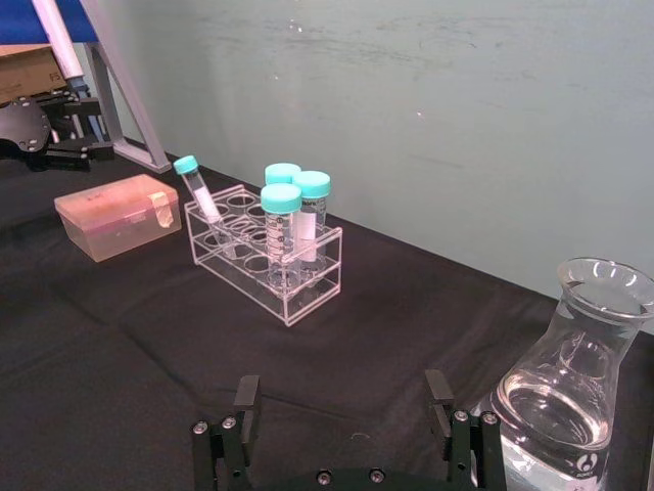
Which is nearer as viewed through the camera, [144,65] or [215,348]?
[215,348]

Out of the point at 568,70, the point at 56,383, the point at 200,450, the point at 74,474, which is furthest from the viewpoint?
the point at 568,70

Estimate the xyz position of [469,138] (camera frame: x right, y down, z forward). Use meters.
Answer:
(0.277, -0.208, 0.771)

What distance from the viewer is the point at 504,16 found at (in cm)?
64.7

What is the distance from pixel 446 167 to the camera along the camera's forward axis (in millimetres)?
829

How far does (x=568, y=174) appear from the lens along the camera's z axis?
69.0cm

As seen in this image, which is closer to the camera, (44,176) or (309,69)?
(44,176)

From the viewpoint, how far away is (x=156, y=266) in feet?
1.488

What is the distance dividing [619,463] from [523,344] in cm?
11.2

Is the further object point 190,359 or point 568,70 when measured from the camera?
point 568,70

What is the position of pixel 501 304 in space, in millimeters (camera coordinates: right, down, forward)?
(178, 58, 406)

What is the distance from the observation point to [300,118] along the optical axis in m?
1.015

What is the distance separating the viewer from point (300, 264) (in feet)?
1.239

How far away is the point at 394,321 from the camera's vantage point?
0.384 metres

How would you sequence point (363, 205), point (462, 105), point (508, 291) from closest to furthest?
point (508, 291), point (462, 105), point (363, 205)

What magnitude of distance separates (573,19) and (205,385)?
69.9 cm

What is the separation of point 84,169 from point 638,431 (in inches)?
20.43

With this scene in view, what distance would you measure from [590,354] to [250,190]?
0.528m

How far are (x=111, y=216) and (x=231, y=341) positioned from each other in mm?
220

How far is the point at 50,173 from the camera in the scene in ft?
2.216

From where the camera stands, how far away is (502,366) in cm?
33.7

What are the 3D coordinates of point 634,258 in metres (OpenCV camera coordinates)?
(0.531, 0.020, 0.686)

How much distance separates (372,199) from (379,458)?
2.524 ft
